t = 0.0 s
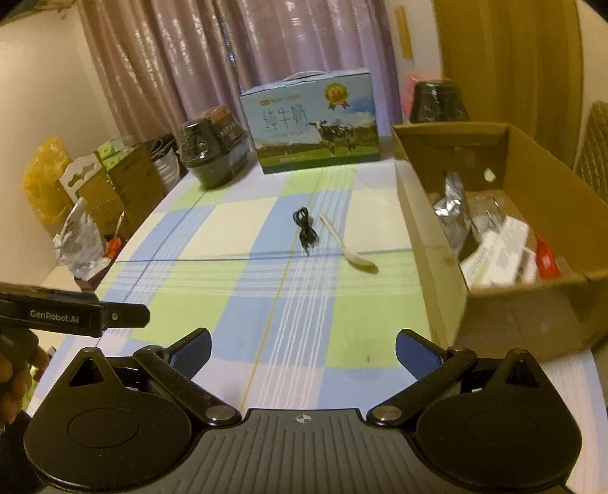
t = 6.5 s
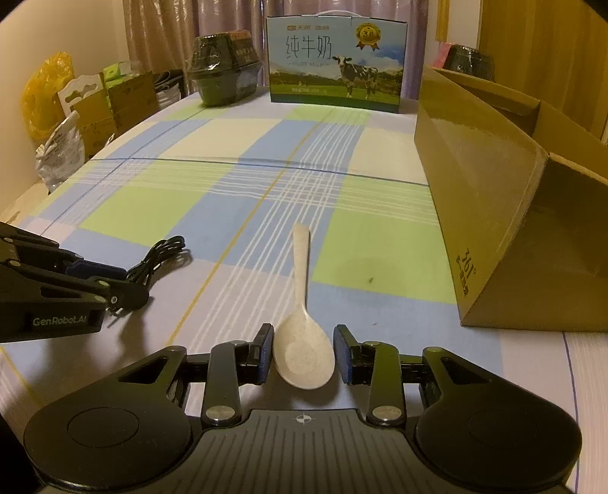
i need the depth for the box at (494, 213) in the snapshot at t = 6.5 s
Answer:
13.6 cm
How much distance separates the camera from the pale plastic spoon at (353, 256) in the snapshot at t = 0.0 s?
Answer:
37.9 cm
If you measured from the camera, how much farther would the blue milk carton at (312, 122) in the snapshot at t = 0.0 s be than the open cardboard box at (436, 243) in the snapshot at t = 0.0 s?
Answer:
32.6 cm
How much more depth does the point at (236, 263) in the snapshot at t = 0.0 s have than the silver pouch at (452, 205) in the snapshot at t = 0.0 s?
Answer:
12.0 cm
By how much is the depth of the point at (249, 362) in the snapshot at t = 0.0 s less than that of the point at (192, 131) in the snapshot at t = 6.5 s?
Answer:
14.9 cm
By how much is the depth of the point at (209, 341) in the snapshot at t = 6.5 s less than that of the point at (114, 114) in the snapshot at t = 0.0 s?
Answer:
126.4 cm
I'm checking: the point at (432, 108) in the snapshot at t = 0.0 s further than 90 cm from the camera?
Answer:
no
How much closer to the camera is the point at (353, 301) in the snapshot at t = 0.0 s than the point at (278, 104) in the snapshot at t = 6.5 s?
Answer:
19.9 cm
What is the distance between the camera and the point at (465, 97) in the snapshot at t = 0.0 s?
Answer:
55.2 cm
